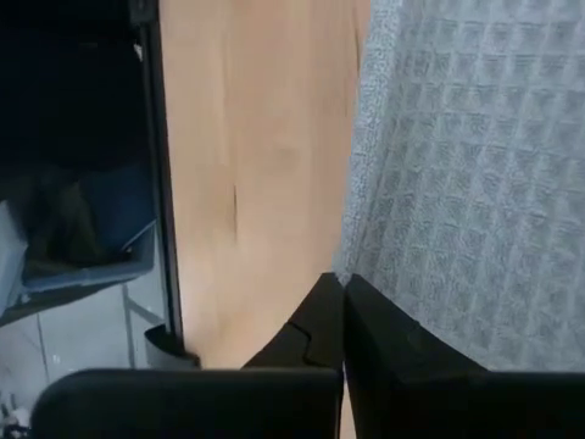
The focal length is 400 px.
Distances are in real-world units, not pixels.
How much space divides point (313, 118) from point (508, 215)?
8.1 cm

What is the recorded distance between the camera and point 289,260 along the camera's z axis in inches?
7.13

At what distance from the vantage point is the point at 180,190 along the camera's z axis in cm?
22.9

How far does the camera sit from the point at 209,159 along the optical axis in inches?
8.10

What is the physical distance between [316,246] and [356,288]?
0.075m

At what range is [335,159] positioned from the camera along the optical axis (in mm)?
154

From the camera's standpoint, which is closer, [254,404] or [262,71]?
[254,404]

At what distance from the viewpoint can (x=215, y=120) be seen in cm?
19.7

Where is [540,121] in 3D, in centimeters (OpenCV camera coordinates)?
(6.7, -2.6, 10.3)

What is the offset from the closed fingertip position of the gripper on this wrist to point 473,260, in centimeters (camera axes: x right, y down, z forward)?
(4.1, -0.6, 1.1)

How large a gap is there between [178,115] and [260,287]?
0.337ft

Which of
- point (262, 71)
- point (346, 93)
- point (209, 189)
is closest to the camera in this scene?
point (346, 93)

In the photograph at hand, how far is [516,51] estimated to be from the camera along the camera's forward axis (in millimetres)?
104

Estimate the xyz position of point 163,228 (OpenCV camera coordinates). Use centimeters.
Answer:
(-8.0, 0.6, 25.0)

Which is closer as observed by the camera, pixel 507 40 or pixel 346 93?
pixel 507 40

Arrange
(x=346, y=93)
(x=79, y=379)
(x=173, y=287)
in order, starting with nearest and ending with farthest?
(x=79, y=379), (x=346, y=93), (x=173, y=287)

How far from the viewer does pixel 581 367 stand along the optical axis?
0.348 feet

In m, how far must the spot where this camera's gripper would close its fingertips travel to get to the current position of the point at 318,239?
0.060

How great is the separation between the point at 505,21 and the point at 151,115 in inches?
7.55

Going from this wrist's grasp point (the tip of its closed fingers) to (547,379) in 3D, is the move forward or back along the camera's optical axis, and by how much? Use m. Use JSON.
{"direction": "back", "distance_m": 0.074}

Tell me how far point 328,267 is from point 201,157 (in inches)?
3.64

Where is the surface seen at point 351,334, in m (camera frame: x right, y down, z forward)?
(0.013, 0.025, 0.087)

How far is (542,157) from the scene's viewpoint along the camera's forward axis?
4.09 inches

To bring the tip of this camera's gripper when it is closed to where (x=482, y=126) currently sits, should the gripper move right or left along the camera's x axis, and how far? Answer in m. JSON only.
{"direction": "right", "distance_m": 0.040}

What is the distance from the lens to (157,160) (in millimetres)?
240

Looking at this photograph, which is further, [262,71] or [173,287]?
[173,287]

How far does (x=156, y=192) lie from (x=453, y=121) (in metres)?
0.186
